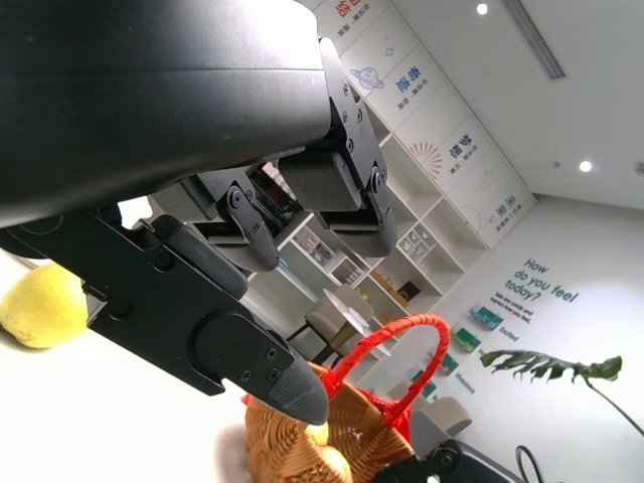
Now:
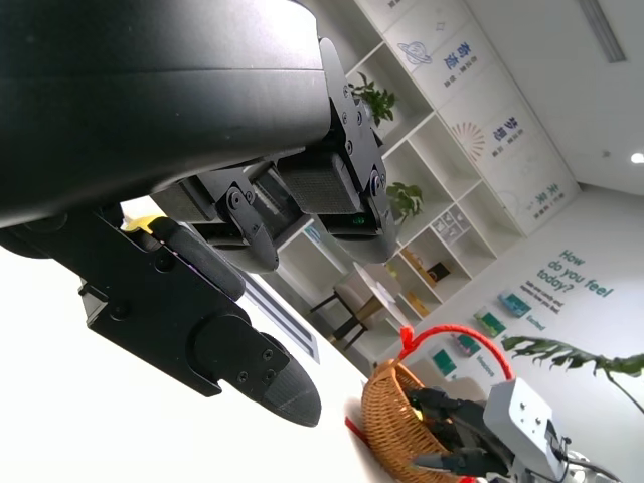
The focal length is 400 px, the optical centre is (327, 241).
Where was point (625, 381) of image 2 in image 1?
[604, 386]
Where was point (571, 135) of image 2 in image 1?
[522, 148]
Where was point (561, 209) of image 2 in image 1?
[520, 220]
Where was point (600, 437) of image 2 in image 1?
[584, 444]
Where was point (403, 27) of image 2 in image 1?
[354, 54]
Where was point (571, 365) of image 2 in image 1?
[551, 376]
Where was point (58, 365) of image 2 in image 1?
out of view
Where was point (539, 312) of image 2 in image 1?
[511, 323]
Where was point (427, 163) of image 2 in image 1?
[388, 184]
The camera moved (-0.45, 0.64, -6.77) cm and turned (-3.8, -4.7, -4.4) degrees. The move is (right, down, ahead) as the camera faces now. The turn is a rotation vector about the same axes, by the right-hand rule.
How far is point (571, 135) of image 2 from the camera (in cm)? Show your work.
Match in image 1: (522, 148)
Lens distortion: small
With the camera's turn undone = (522, 148) rotated by (3.8, 4.7, 4.4) degrees = (576, 132)
Shift in x = 576 - 571 = 5 px, too small to triangulate
Depth by eye ≈ 346.8 cm
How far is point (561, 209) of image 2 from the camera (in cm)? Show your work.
Match in image 1: (520, 220)
Lens distortion: small
With the camera's turn undone = (520, 220) rotated by (3.8, 4.7, 4.4) degrees = (565, 209)
Shift in x = 565 - 561 = 4 px, too small to triangulate
Depth by eye ≈ 391.2 cm
